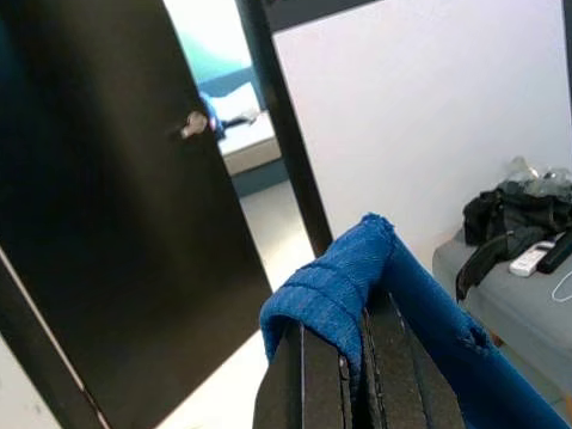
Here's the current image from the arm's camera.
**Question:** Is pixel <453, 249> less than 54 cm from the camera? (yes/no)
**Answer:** No

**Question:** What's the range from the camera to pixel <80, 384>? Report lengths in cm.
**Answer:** 124.8 cm

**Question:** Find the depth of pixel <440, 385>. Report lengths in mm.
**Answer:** 73 mm

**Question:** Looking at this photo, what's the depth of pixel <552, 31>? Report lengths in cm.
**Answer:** 115.8 cm

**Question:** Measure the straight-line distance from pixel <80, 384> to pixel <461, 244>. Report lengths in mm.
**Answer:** 1036 mm

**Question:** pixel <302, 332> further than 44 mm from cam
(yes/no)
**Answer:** Yes

